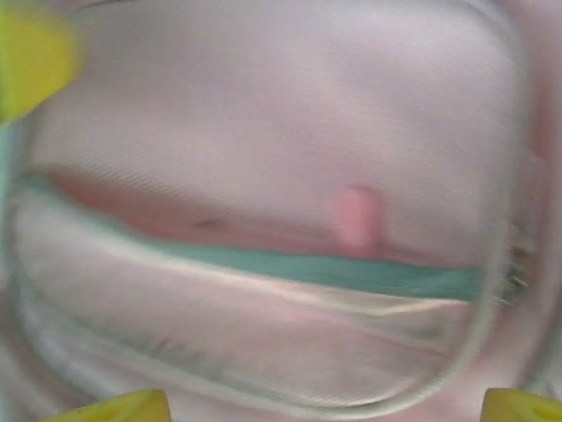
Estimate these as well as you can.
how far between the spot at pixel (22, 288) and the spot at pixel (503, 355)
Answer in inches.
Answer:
8
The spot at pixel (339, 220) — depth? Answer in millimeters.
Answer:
168
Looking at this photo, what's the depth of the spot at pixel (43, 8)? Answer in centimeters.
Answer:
24
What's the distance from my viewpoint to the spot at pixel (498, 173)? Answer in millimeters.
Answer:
149
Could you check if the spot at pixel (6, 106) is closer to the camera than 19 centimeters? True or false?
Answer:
True
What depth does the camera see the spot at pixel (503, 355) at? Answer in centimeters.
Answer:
14
